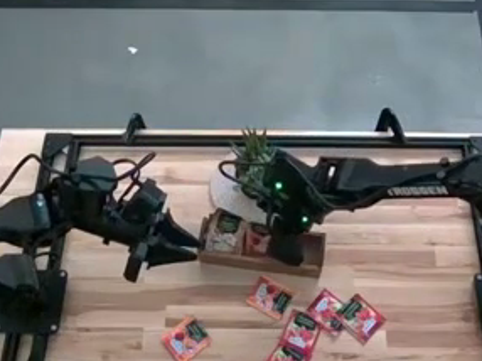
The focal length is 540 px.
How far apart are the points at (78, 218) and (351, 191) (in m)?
0.412
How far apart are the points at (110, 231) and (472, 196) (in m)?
0.526
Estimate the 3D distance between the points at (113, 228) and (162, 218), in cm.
8.6
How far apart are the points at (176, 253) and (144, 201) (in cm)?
10.0
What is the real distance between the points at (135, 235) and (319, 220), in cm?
30.9
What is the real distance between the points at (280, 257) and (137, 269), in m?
0.259
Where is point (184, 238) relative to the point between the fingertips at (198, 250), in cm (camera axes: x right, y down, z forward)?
-2.3, -1.9, 1.0
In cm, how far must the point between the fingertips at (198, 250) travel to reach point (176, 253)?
4.4
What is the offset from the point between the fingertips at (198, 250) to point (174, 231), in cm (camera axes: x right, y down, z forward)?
-3.9, -3.0, 0.7
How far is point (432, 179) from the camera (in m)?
0.737
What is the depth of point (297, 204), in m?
0.908
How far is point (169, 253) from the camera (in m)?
0.838
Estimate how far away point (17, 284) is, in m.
0.887
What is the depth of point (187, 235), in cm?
87.3
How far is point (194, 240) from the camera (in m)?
0.875
